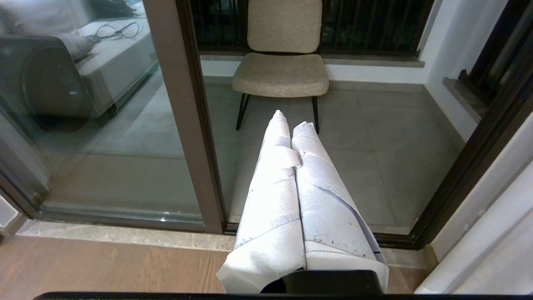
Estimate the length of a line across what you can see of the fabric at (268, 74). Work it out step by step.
True size ≈ 62.0 cm
Opposite edges: (234, 74), (327, 76)
Size in the image = √((327 - 234)² + (76 - 74)²) = 93 px
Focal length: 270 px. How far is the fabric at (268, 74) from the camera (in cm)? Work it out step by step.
Distance = focal length × true size / size in the image = 270 × 62.0 / 93 = 180.0 cm
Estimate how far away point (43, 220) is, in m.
1.339
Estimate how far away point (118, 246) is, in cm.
124.4
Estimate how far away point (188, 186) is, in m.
1.132
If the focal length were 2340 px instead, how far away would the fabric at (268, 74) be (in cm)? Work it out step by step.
Distance = focal length × true size / size in the image = 2340 × 62.0 / 93 = 1560.0 cm
